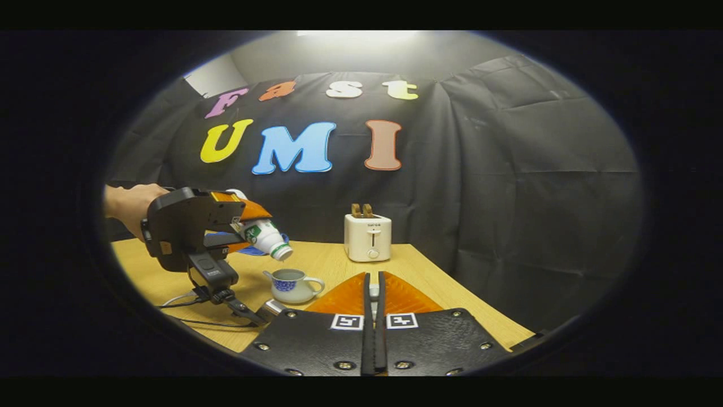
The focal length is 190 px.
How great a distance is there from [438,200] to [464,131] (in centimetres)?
36.8

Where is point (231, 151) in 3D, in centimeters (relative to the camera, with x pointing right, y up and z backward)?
(-65.1, 31.8, -66.7)

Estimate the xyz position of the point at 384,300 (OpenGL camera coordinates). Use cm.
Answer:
(1.3, -6.1, -9.1)

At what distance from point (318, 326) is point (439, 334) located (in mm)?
52

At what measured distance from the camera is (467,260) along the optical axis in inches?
20.79

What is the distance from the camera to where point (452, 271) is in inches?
22.60

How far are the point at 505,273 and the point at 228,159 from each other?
4.132 feet

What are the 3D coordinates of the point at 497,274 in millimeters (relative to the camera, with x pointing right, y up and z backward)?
(443, -246, -424)

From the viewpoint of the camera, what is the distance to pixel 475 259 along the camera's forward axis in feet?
1.651

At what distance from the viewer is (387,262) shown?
513mm

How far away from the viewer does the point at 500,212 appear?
0.461 meters

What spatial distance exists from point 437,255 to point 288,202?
0.653 meters

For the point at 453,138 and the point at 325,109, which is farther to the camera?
the point at 325,109

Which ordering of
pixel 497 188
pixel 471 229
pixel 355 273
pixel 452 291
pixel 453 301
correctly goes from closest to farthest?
pixel 453 301 → pixel 452 291 → pixel 355 273 → pixel 497 188 → pixel 471 229

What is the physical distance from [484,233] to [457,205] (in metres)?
0.166

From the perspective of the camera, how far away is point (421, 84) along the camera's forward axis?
0.776m

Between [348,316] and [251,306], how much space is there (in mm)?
282

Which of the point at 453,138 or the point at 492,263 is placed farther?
the point at 453,138

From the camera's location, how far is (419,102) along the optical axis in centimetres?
76.8

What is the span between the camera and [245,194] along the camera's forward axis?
676 millimetres

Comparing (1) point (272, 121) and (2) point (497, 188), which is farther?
(1) point (272, 121)

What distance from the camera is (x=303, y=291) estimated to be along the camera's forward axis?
0.263 metres

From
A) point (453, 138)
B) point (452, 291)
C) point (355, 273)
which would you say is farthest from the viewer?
point (453, 138)
